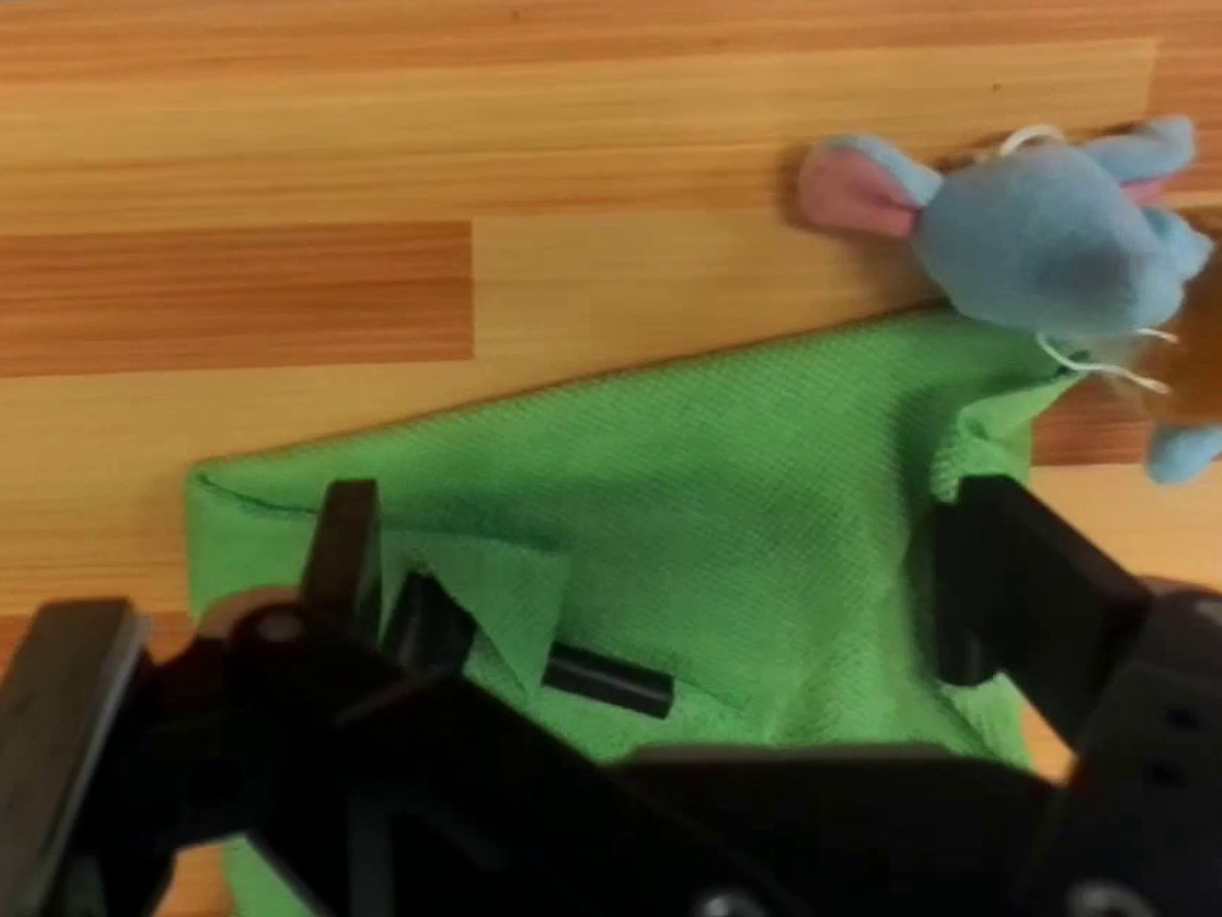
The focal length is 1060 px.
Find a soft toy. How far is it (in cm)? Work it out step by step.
Position in the image: (1192, 303)
Edge pixels: (1059, 360), (1178, 117)
Span in pixels = √((1178 - 1059)² + (360 - 117)²) = 271 px
True span ≈ 5.1 cm
Depth = focal length × true span / span in pixels = 1060 × 5.1 / 271 = 19.9 cm
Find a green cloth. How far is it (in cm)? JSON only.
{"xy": [661, 516], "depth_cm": 23.7}
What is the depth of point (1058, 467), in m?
0.24
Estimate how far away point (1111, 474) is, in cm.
23.9
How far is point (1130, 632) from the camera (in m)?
0.12
